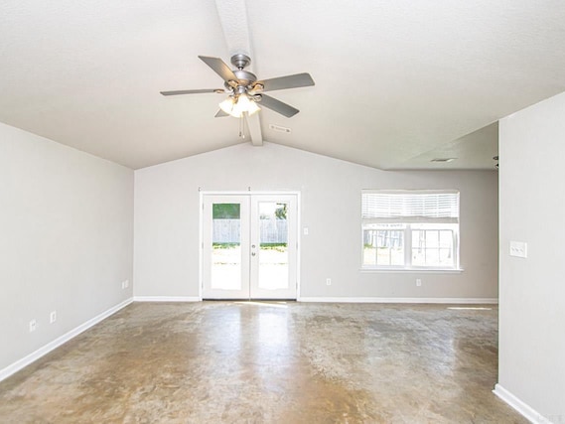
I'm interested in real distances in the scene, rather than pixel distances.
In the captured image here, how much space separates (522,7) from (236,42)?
4.97 feet

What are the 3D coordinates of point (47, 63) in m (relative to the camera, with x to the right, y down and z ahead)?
(-1.52, -0.96, 1.98)

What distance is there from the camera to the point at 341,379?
2950 millimetres

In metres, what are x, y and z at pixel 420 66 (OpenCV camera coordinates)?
(0.93, -0.99, 2.19)

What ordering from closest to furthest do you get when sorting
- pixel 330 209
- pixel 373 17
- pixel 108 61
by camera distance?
1. pixel 373 17
2. pixel 108 61
3. pixel 330 209

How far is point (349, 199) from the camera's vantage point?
5717 millimetres

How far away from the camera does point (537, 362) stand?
2404 millimetres

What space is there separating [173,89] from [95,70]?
2.43ft

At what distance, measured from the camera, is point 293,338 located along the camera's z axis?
3.92 meters

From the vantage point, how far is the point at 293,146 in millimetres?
5549

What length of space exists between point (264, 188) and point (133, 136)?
2.39 m

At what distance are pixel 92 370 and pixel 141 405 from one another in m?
0.89

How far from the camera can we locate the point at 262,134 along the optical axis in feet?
16.8

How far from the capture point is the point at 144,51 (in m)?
2.11

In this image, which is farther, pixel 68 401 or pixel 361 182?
pixel 361 182

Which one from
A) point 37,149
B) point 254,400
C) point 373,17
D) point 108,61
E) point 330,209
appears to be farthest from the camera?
point 330,209

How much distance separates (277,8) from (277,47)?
459 millimetres

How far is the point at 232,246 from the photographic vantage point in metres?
5.68

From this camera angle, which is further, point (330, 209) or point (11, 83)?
point (330, 209)

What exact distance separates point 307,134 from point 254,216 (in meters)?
1.84

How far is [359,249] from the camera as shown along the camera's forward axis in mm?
5694

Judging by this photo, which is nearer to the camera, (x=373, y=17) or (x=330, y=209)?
(x=373, y=17)

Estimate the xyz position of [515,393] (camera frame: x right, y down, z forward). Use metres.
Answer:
(1.85, 1.45, 2.60)
